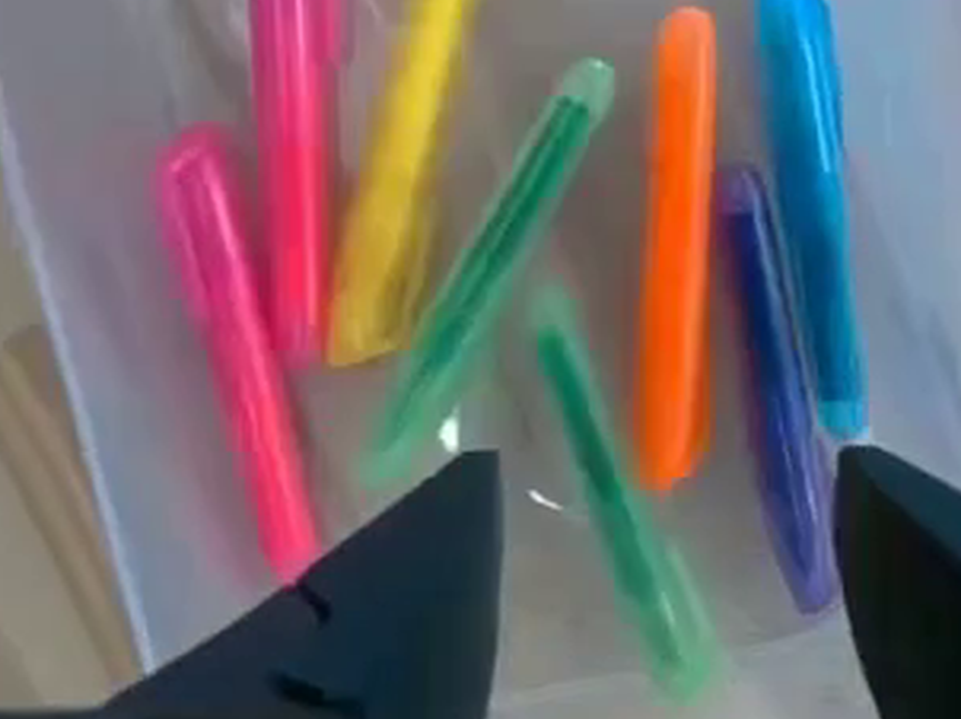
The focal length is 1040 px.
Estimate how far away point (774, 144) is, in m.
0.19
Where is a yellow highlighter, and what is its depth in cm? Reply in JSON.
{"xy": [389, 221], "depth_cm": 18.9}
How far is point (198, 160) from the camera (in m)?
0.18
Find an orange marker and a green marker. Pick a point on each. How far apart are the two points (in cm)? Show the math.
Orange marker: at (673, 386), depth ≈ 19.8 cm
Green marker: at (453, 329), depth ≈ 19.8 cm
Gap across the image ≈ 4.3 cm
Depth gap = 19.8 − 19.8 = 0.0 cm
Total distance = √(gap across the image² + depth gap²) = √(4.3² + 0.0²) = 4.3 cm
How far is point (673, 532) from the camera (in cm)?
21.0
